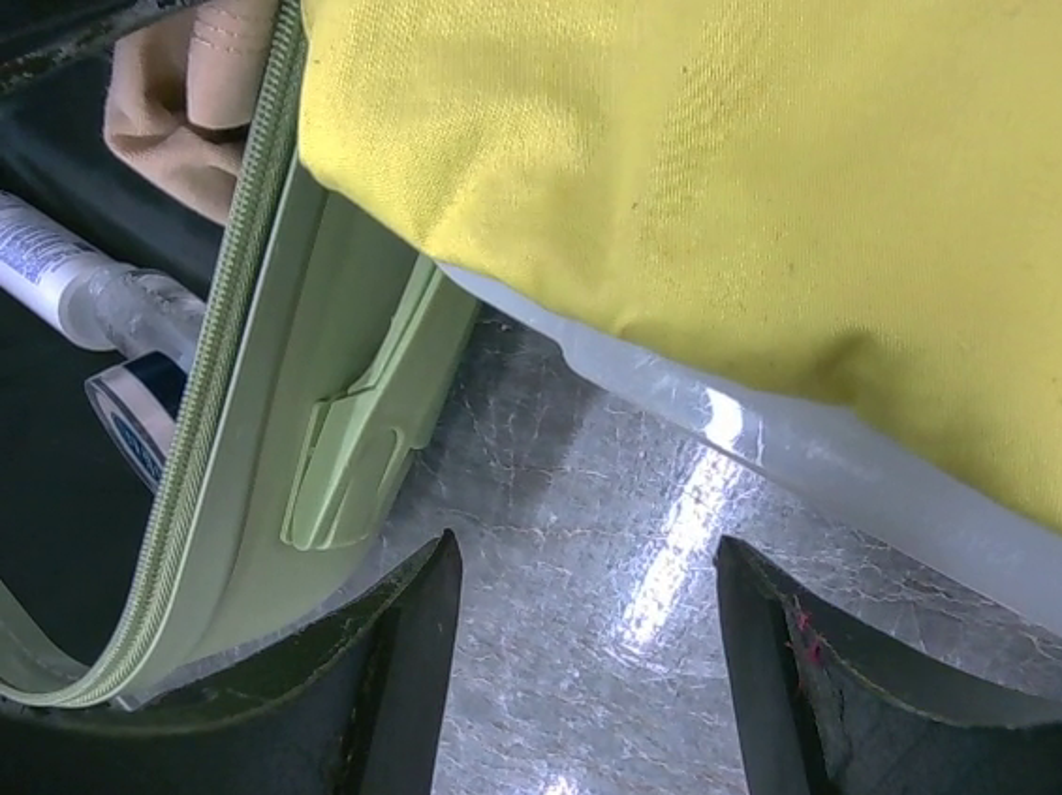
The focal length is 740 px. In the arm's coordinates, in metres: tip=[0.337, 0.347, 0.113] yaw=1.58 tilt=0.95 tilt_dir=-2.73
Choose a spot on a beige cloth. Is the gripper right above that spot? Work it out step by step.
Beige cloth: at (190, 70)
Going straight down, the gripper lands at: (736, 512)
Error right in the image ~ -0.069 m
Error up in the image ~ 0.098 m
Image right, in the arm's axes = (cos(yaw), sin(yaw)) = (cos(1.58), sin(1.58)) = (-0.009, 1.000)
Image up, in the arm's axes = (-sin(yaw), cos(yaw)) = (-1.000, -0.009)
Move = error right * image right + error up * image up = -0.069 * (-0.009, 1.000) + 0.098 * (-1.000, -0.009) = (-0.097, -0.070) m
Target = tip + move = (0.337, 0.347) + (-0.097, -0.070) = (0.240, 0.277) m
Length of the move = sqrt((-0.097)**2 + (-0.070)**2) = 0.120 m
Lined up (within 0.02 m)? 0.120 >= 0.02, so no
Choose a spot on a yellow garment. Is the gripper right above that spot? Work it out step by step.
Yellow garment: at (916, 211)
Going straight down, the gripper lands at: (736, 512)
Error right in the image ~ 0.063 m
Error up in the image ~ 0.053 m
Image right, in the arm's axes = (cos(yaw), sin(yaw)) = (cos(1.58), sin(1.58)) = (-0.009, 1.000)
Image up, in the arm's axes = (-sin(yaw), cos(yaw)) = (-1.000, -0.009)
Move = error right * image right + error up * image up = 0.063 * (-0.009, 1.000) + 0.053 * (-1.000, -0.009) = (-0.054, 0.063) m
Target = tip + move = (0.337, 0.347) + (-0.054, 0.063) = (0.283, 0.410) m
Length of the move = sqrt((-0.054)**2 + 0.063**2) = 0.083 m
Lined up (within 0.02 m)? 0.083 >= 0.02, so no
